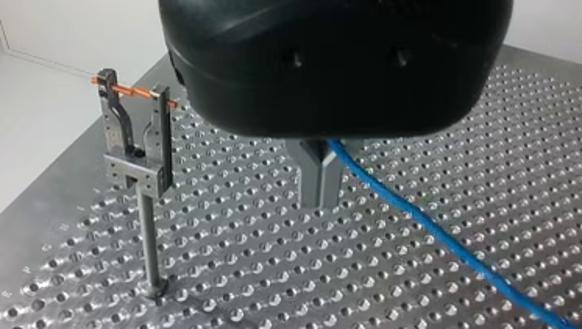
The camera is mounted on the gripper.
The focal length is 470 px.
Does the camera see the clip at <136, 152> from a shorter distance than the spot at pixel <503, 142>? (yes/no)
yes
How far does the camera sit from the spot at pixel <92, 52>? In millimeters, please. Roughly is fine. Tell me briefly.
The camera is 1484 millimetres from the spot at pixel <92, 52>.
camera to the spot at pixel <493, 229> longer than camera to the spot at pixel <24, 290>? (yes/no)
yes
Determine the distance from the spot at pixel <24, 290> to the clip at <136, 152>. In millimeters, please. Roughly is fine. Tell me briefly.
Roughly 148 millimetres in a straight line.
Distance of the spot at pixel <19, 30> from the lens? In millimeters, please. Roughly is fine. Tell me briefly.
1526 millimetres from the camera.
